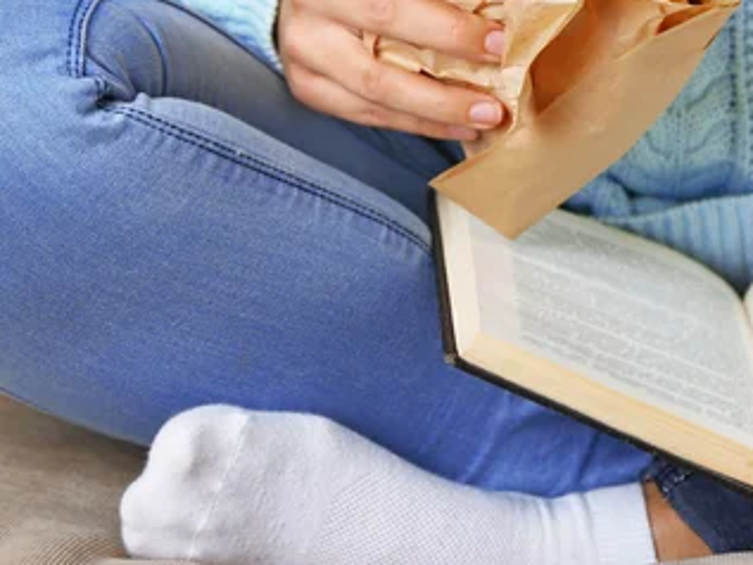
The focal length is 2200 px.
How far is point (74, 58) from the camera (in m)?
0.81
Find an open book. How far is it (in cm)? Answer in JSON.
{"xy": [751, 354], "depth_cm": 89.1}
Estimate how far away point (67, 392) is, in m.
0.85
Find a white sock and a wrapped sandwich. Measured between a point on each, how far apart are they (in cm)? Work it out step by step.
White sock: at (355, 511), depth ≈ 85.8 cm
Wrapped sandwich: at (573, 3), depth ≈ 76.5 cm
Offset across the image ≈ 21.2 cm
Depth offset = 85.8 − 76.5 = 9.3 cm
Total distance = √(offset across the image² + depth offset²) = √(21.2² + 9.3²) = 23.2 cm
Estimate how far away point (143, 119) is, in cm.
80.5
